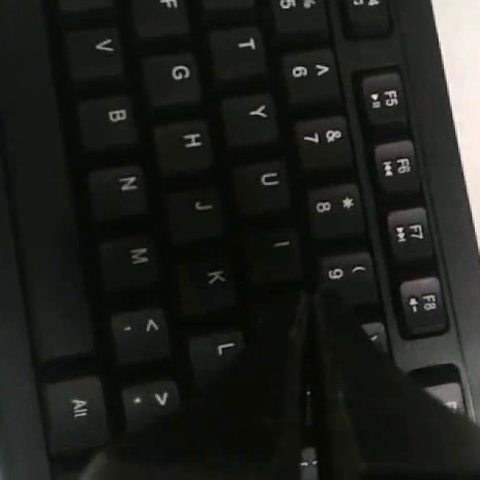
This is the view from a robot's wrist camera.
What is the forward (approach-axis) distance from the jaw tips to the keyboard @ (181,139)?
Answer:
1.5 in
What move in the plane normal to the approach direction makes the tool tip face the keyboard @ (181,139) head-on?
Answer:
left: 1.4 in, up: 1.7 in
